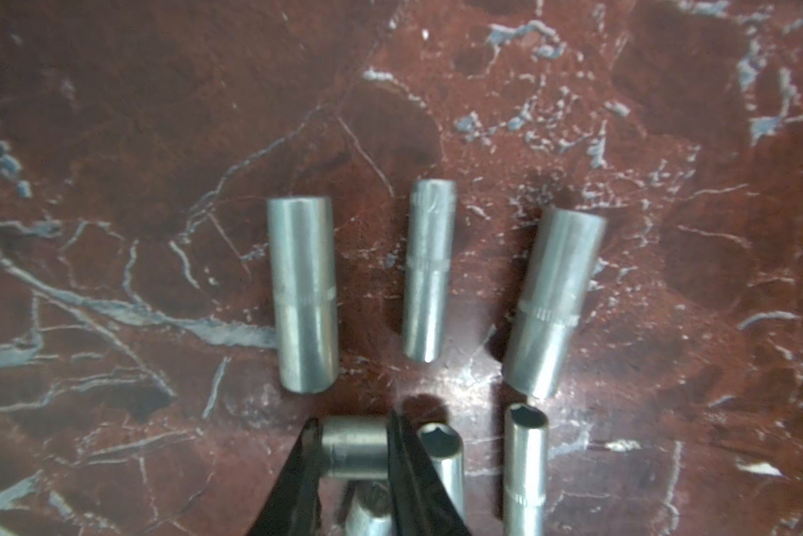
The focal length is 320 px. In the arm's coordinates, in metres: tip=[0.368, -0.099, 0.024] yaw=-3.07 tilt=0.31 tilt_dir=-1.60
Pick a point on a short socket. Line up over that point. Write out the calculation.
Short socket: at (355, 451)
Going straight down, the gripper lands at: (356, 430)
Offset right in the picture ≈ 0.000 m
Offset up in the picture ≈ -0.002 m
Picture right, in the arm's axes = (cos(yaw), sin(yaw)) = (cos(-3.07), sin(-3.07)) = (-0.997, -0.072)
Picture up, in the arm's axes = (-sin(yaw), cos(yaw)) = (0.072, -0.997)
Move = offset right · picture right + offset up · picture up = 0.000 · (-0.997, -0.072) + (-0.002) · (0.072, -0.997) = (0.000, 0.002) m
Target = tip + move = (0.368, -0.099) + (0.000, 0.002) = (0.368, -0.097) m
Length of the move = √(0.000² + 0.002²) = 0.002 m
Lined up before the move (within 0.02 m)? 0.002 < 0.02, so yes
